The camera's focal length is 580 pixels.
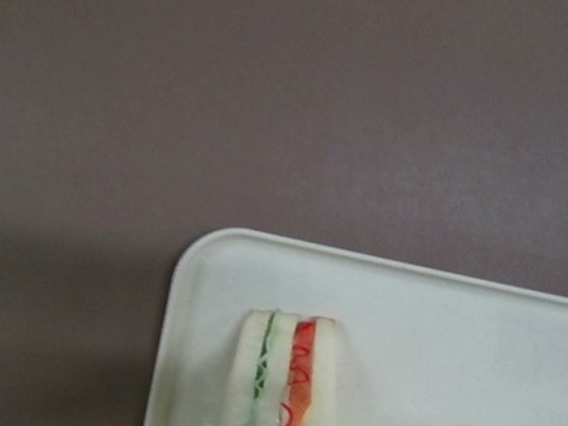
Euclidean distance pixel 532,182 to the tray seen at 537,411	13.0 cm.
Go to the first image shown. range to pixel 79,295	31.3 cm.
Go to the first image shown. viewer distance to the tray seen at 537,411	31.4 cm.
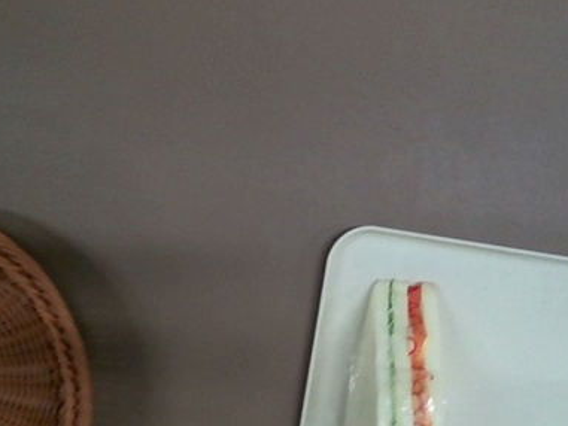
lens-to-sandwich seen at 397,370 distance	41.5 cm.
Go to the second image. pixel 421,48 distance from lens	46.4 cm.
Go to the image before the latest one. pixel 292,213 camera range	31.7 cm.
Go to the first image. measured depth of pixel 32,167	31.5 cm.
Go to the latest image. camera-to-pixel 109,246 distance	46.9 cm.
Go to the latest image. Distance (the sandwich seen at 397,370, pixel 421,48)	25.0 cm.
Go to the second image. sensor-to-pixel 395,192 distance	46.7 cm.
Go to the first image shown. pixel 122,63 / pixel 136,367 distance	16.4 cm.
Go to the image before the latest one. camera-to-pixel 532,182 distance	31.9 cm.
